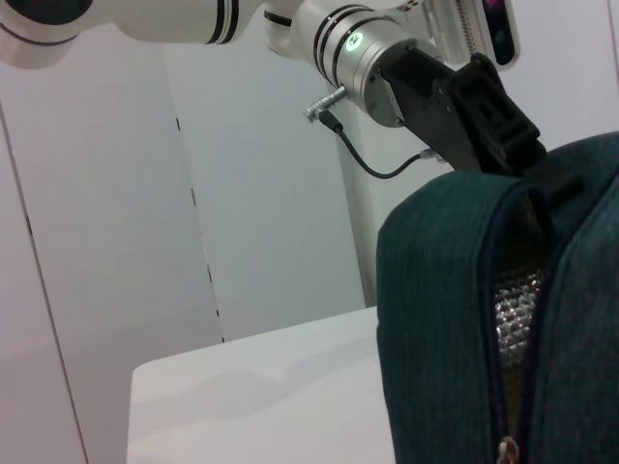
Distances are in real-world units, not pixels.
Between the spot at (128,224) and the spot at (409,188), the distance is 64 cm.
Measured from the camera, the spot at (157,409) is 56 cm away.
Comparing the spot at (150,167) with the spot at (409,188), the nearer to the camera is the spot at (409,188).
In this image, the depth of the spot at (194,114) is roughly 131 cm.
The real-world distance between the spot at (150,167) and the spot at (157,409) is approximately 85 cm.
